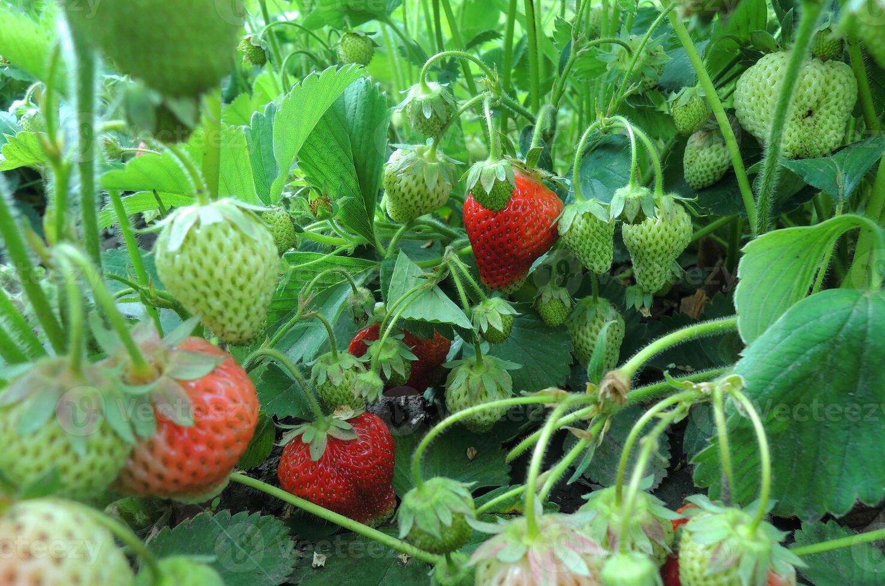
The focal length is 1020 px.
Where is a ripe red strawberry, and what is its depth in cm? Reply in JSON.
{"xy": [200, 440], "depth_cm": 21.7}
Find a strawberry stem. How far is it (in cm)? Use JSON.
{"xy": [718, 115], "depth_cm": 30.1}
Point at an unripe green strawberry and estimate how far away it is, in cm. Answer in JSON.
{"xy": [219, 266], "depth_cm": 22.1}
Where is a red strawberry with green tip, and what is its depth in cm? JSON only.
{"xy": [513, 232], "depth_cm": 30.4}
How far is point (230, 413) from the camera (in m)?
0.220
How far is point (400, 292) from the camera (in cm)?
30.2
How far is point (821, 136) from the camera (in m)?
0.296
